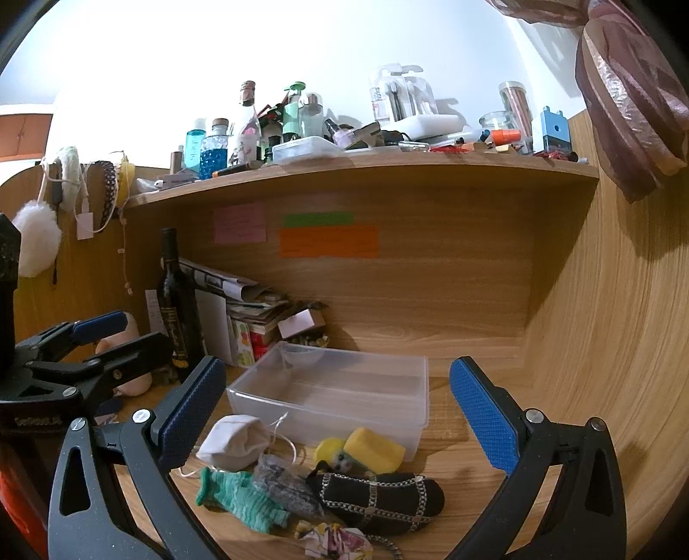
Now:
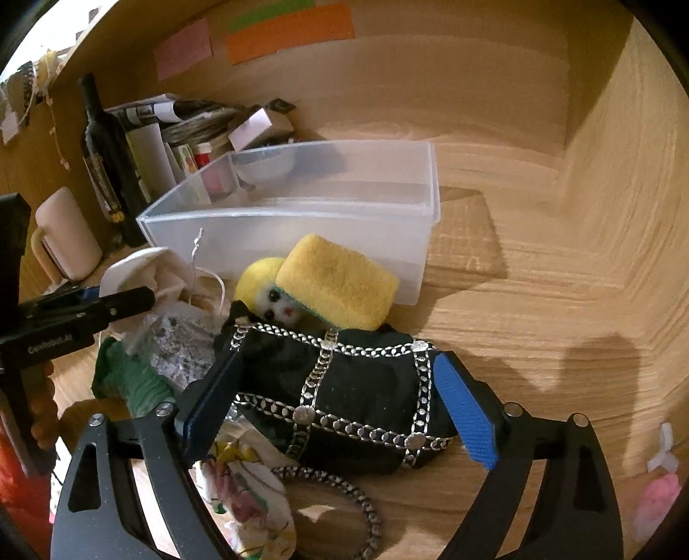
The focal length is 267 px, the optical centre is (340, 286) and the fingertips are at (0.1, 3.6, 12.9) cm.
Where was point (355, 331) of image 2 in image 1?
[385, 475]
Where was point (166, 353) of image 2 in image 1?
[282, 485]
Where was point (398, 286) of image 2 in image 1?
[405, 451]
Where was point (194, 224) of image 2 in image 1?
[274, 407]
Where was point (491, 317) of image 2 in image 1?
[455, 464]
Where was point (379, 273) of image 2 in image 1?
[395, 445]
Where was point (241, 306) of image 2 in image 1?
[324, 463]
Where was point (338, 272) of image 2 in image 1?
[375, 445]
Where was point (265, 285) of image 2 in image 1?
[337, 452]
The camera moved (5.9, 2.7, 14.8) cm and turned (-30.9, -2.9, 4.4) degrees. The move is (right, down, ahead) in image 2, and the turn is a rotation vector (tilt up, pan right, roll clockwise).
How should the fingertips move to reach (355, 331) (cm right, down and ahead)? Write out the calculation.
Match in image 1: (385, 475)
Lens distortion: too large to triangulate
Depth: about 13.8 cm
Right of the camera = (x - centre x) * depth / focal length = (355 - 340) * 13.8 / 267 = 0.8 cm
Down from the camera = (y - centre y) * depth / focal length = (331 - 286) * 13.8 / 267 = 2.3 cm
From the fingertips = (right, down, depth) - fingertips = (0.8, 2.3, 13.8) - (0.1, 3.6, 12.9) = (0.7, -1.3, 0.9) cm
Between the fingers? maybe
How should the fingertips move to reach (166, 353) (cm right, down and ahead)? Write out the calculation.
Match in image 1: (282, 485)
Lens distortion: too large to triangulate
Depth: about 11.9 cm
Right of the camera: about -9.5 cm
Down from the camera: about 3.6 cm
From the fingertips = (right, down, depth) - fingertips = (-9.5, 3.6, 11.9) - (0.1, 3.6, 12.9) = (-9.6, 0.0, -1.0) cm
Between the fingers? no
